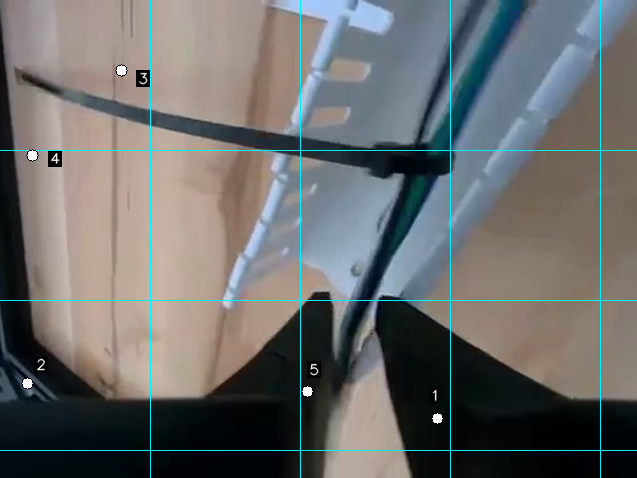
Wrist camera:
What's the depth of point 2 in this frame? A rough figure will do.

13 in

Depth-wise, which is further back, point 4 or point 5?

point 4

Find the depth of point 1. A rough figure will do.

3 in

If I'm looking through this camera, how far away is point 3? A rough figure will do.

8 in

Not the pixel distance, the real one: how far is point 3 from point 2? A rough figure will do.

10 in

